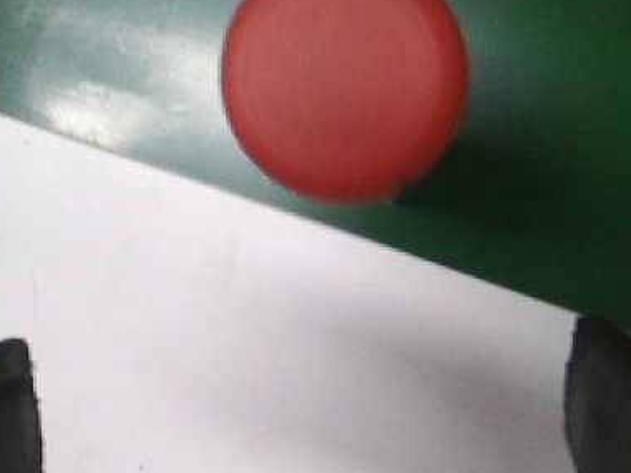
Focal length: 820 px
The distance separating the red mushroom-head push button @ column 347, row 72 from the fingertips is 5 cm.
